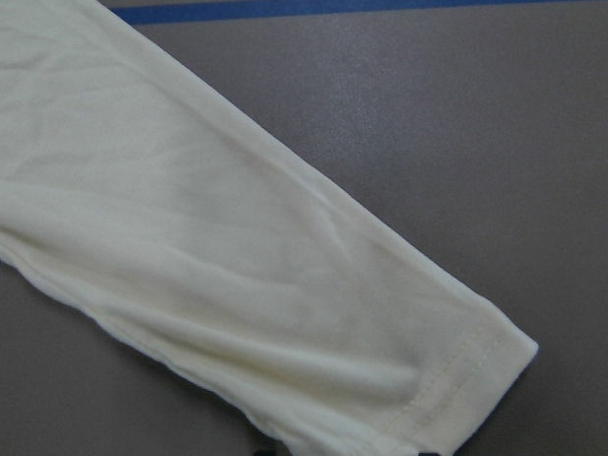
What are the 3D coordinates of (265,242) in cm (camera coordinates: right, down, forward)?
(-1.5, 0.6, 18.2)

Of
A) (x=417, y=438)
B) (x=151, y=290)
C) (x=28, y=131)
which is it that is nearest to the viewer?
(x=417, y=438)

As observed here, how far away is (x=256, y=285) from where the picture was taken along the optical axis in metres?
0.18

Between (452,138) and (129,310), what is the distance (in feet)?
0.48

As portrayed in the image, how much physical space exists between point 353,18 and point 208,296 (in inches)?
5.50

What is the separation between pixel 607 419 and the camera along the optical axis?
0.16 m

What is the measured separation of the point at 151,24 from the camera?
0.699ft

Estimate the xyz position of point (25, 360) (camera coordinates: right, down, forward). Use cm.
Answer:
(-10.7, 5.1, 17.5)

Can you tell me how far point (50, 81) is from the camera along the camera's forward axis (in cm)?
20.7

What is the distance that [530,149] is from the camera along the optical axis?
0.19 metres

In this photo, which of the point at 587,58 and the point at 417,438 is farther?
the point at 587,58

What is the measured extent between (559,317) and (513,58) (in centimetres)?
11.2

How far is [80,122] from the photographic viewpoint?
0.659 feet

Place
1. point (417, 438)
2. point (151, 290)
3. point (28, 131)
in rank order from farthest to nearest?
1. point (28, 131)
2. point (151, 290)
3. point (417, 438)

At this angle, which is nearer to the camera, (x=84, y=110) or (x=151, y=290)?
(x=151, y=290)

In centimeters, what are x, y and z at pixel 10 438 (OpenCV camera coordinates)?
(-10.9, 7.8, 16.8)

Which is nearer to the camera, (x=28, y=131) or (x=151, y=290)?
(x=151, y=290)

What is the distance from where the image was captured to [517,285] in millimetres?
173

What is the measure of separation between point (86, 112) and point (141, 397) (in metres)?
0.12

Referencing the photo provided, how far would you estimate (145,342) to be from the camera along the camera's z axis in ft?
0.57

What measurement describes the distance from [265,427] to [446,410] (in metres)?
0.06

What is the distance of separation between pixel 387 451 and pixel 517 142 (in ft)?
0.43

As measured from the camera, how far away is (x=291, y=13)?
21.0cm
